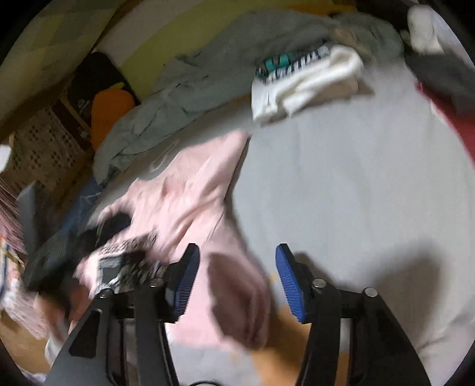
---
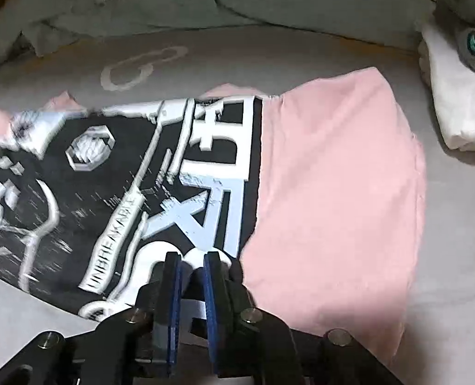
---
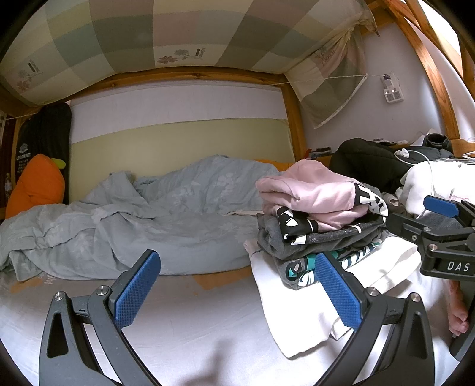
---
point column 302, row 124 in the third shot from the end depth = 232 mm.
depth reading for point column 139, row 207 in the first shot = 345 mm.
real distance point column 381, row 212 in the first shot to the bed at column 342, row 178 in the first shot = 53 mm.
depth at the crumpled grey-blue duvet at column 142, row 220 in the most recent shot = 463 mm.
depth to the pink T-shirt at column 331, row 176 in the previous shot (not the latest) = 142 mm.
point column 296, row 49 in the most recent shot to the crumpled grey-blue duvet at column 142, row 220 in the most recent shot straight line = 1068 mm.
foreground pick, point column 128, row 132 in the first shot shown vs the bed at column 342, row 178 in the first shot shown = The bed at column 342, row 178 in the first shot shown.
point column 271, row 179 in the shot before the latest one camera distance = 151 mm.
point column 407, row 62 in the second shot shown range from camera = 288 mm.
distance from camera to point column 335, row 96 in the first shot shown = 223 mm.
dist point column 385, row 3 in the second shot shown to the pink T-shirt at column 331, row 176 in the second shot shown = 359 mm.
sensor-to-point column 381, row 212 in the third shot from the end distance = 114 mm.
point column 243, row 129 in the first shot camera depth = 326 mm.
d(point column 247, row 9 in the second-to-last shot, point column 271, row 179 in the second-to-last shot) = 373 mm.
